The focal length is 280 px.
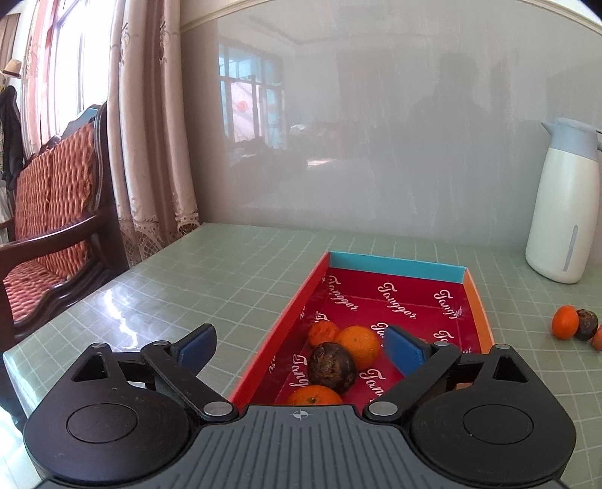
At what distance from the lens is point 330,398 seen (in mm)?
168

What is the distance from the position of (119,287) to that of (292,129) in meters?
0.434

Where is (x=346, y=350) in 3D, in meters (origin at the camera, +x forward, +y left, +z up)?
(0.208, -0.035, -0.070)

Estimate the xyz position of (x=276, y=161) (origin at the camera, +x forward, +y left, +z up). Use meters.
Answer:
(0.568, 0.051, 0.206)

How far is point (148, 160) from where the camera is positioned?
21.77 inches

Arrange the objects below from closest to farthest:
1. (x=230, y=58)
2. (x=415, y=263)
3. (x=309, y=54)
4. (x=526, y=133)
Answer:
(x=415, y=263), (x=526, y=133), (x=309, y=54), (x=230, y=58)

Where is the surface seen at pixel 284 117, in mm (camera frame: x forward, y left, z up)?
(522, 33, 290)

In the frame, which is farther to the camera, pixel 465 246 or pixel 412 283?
pixel 465 246

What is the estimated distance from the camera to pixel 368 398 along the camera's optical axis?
203 mm

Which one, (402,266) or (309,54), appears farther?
(309,54)

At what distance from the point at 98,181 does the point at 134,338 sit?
59.4 cm

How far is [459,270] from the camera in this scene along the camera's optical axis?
27.8 centimetres

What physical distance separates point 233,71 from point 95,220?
19.68 inches

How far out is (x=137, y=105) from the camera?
18.95 inches

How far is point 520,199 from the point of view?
401mm

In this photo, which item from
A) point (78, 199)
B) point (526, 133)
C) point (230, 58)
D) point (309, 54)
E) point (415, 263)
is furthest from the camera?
point (78, 199)

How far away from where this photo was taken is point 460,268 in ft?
0.910

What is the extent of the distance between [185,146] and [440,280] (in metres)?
0.592

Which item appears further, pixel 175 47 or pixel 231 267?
pixel 175 47

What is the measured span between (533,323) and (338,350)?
0.265 m

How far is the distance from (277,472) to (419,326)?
27.4 centimetres

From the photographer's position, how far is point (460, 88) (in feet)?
1.217

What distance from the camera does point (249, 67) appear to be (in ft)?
1.639
